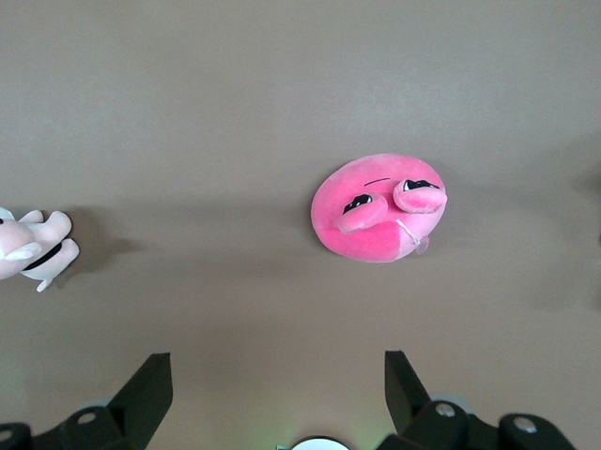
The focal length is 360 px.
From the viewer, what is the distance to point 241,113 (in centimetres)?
58.7

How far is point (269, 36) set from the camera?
22.01 inches

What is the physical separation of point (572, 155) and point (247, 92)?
51.4 centimetres

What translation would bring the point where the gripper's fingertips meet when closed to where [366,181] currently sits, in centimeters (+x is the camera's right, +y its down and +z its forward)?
(9.4, -11.9, 31.1)

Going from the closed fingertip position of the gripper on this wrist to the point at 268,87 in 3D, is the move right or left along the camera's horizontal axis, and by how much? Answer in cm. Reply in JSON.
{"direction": "left", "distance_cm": 4.4}

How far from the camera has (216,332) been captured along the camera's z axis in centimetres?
67.1

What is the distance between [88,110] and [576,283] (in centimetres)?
86.2

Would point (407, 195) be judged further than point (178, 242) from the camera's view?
No

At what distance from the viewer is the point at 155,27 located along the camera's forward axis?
1.876 ft

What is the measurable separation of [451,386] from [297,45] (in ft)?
2.098

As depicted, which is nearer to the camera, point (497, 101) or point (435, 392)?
point (497, 101)

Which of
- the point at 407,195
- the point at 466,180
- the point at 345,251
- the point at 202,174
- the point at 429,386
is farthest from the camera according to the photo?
the point at 429,386

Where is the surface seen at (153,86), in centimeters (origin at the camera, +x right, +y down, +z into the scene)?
(-24.4, -22.9, 59.0)

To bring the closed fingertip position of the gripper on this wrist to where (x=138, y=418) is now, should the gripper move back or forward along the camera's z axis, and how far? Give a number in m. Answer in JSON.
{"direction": "back", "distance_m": 0.044}

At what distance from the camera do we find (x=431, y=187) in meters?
0.409

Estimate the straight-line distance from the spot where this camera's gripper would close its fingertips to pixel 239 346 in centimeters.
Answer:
54.5

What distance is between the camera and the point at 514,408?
647 millimetres

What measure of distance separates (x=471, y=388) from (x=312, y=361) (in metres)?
0.290

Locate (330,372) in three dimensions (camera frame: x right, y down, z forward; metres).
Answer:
(0.050, 0.270, 0.667)

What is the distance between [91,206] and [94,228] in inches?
1.55

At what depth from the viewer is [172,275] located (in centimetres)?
65.5

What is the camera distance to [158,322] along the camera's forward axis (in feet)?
2.228

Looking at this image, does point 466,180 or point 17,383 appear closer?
point 466,180

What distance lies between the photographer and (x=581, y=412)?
636 millimetres

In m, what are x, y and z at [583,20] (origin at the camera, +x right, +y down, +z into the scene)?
(0.399, -0.294, 0.514)

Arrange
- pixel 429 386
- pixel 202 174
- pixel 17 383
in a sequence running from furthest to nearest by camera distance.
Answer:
pixel 17 383 → pixel 429 386 → pixel 202 174

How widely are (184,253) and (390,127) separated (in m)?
0.410
